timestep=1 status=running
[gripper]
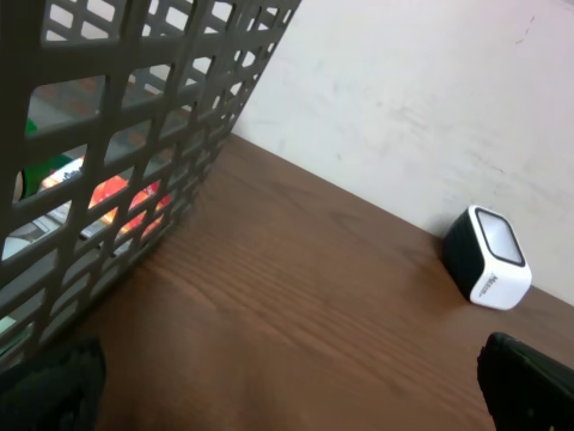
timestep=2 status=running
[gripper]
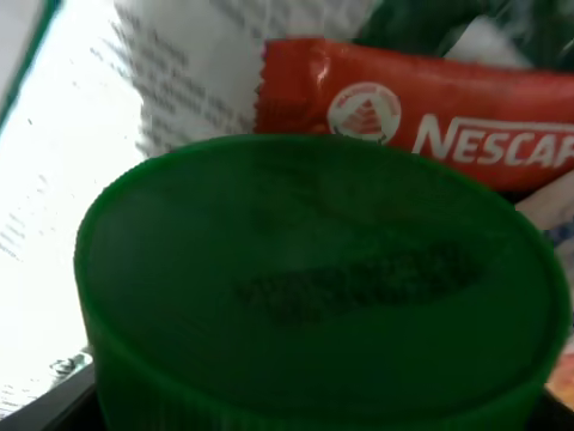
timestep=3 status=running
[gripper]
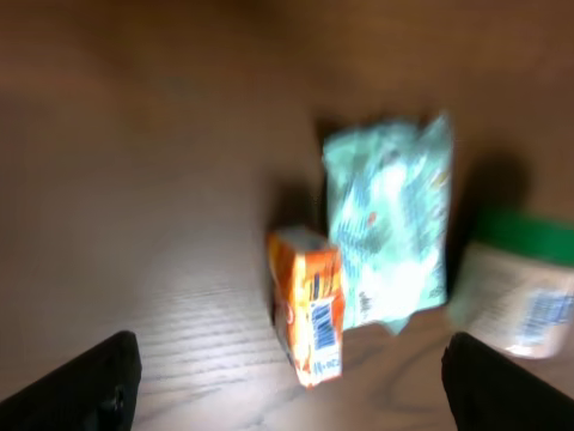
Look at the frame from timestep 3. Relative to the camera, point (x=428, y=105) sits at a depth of 24.5 cm.
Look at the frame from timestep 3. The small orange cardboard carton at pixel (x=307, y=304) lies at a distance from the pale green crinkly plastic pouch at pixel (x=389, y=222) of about 7.2 cm.
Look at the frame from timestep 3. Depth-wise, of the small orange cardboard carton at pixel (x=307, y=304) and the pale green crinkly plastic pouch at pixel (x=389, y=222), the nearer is the small orange cardboard carton.
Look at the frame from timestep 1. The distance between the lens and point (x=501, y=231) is 54.3 cm.
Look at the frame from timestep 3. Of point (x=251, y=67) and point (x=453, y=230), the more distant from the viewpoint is point (x=453, y=230).
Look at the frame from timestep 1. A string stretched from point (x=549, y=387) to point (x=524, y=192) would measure 60.8 cm.
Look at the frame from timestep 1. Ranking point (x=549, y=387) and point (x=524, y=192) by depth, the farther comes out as point (x=524, y=192).
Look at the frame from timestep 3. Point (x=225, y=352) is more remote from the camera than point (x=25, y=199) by 4.9 cm.
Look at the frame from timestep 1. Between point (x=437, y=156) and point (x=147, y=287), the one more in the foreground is point (x=147, y=287).
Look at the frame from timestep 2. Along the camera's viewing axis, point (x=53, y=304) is 10.9 cm out.
